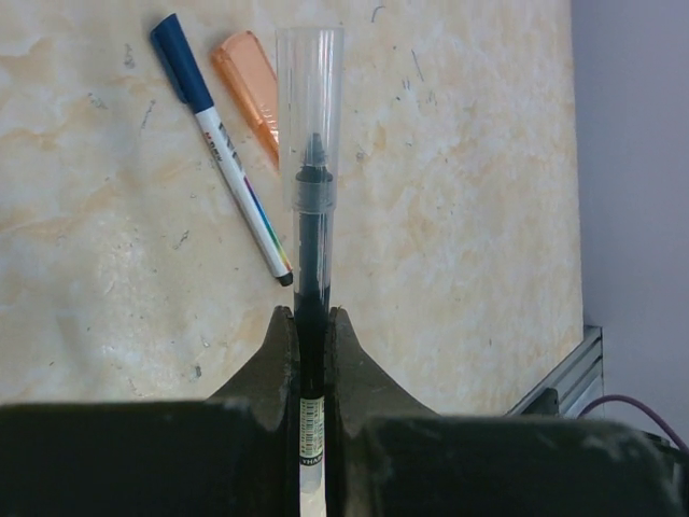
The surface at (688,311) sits 0.648 m from the camera.
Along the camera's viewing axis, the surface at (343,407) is 0.074 m out.
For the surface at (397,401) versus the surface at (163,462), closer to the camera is the surface at (163,462).
